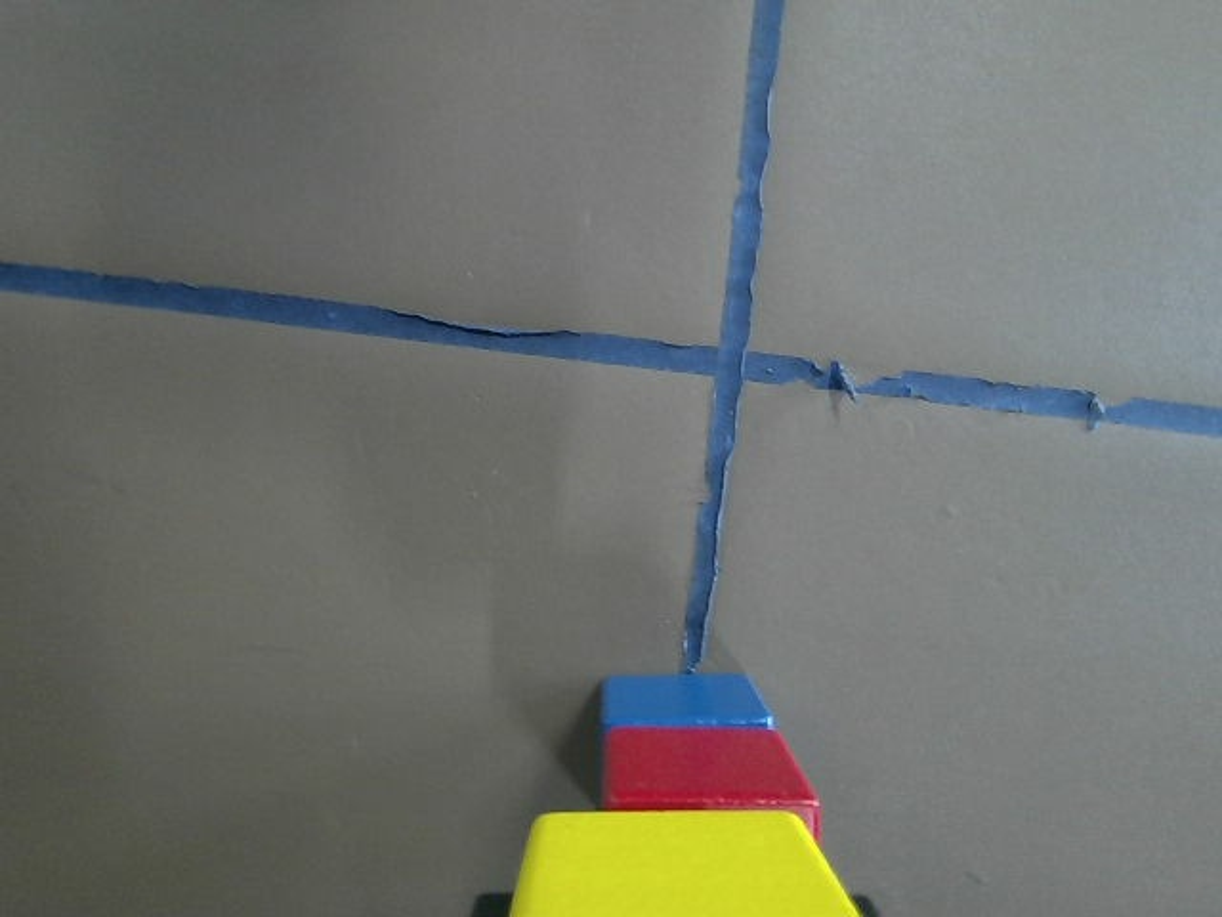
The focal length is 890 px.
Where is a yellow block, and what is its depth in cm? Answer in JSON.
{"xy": [592, 864], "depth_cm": 14.6}
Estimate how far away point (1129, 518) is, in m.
0.304
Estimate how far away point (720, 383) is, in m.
0.300
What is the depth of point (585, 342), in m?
0.299
